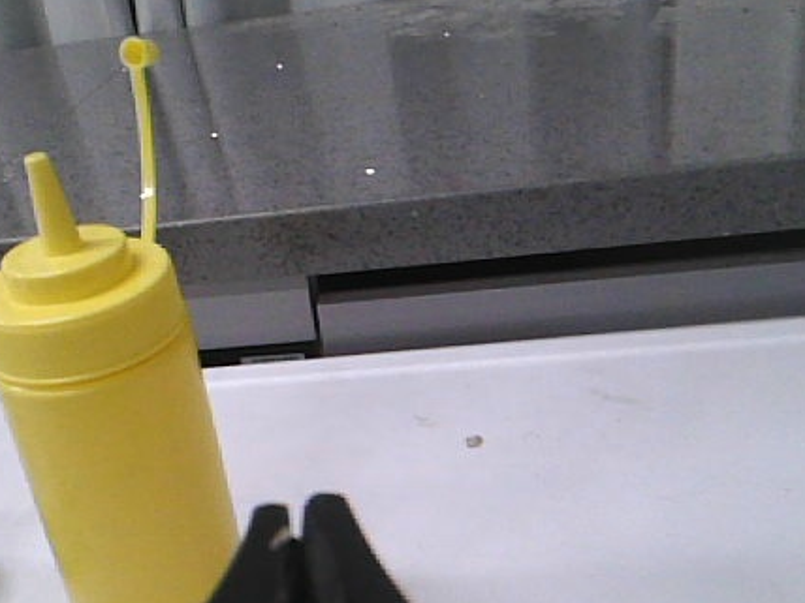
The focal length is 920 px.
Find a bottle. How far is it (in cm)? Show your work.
Pixel: (81, 314)
Edges: (18, 448), (203, 386)
Size in pixels = √((203 − 18)² + (448 − 386)²) = 195 px
True size ≈ 5.9 cm
Distance = focal length × true size / size in pixels = 920 × 5.9 / 195 = 27.8 cm
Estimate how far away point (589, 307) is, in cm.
52.2
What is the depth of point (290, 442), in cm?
47.2
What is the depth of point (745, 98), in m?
0.541
